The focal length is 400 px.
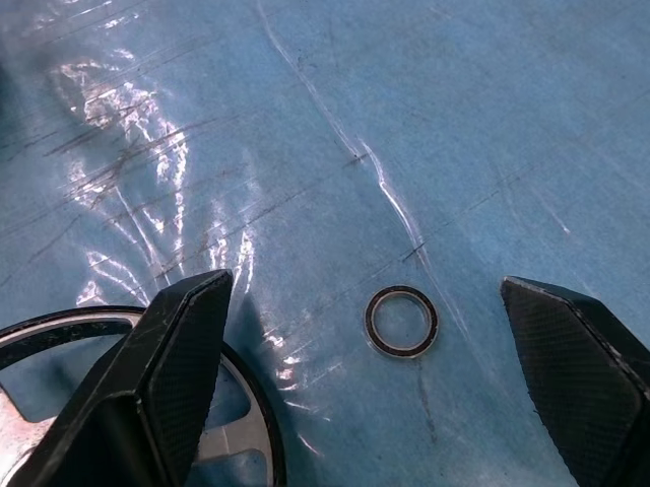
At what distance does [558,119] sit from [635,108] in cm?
2.9

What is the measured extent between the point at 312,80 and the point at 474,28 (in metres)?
0.069

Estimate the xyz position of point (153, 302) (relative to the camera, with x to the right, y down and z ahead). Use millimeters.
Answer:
(-32, 11, 76)

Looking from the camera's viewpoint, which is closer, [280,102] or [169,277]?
[169,277]

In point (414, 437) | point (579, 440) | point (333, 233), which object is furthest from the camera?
point (333, 233)

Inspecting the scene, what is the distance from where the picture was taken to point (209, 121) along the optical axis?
14.0 centimetres

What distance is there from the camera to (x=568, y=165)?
13.3cm

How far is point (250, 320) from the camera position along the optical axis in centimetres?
11.2

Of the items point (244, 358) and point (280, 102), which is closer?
point (244, 358)

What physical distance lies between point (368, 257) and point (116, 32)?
134 millimetres

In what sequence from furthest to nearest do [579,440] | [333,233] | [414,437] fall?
[333,233] > [414,437] > [579,440]

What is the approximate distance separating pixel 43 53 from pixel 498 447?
7.96 inches

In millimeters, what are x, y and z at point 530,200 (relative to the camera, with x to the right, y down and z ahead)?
(67, -14, 127)

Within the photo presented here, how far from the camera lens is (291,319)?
0.367 feet

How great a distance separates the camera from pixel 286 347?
0.109m

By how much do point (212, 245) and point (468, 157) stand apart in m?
0.088

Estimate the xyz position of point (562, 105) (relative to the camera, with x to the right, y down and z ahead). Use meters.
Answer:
(0.087, -0.050, 0.143)

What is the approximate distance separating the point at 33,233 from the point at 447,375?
0.420ft

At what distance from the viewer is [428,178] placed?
130 millimetres

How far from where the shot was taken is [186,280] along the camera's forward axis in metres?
0.086

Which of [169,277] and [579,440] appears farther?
[169,277]

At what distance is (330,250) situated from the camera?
12.0cm

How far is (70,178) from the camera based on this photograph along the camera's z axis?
0.130 metres
